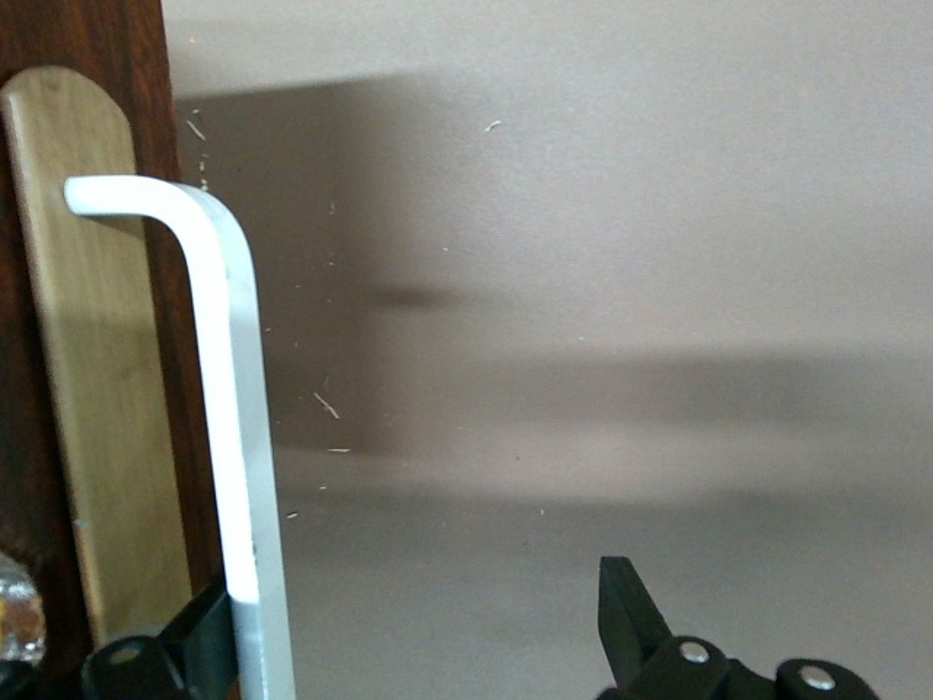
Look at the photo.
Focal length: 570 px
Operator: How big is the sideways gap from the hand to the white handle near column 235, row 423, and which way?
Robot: 3.7 cm left.
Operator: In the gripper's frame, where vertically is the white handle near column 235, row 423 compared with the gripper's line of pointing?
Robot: 5.3 cm up.
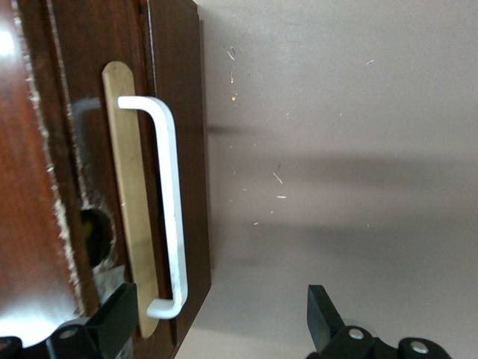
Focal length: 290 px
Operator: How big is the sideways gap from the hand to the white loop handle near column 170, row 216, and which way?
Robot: 3.7 cm left.
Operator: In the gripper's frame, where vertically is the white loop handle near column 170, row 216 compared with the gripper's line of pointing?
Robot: 3.7 cm up.
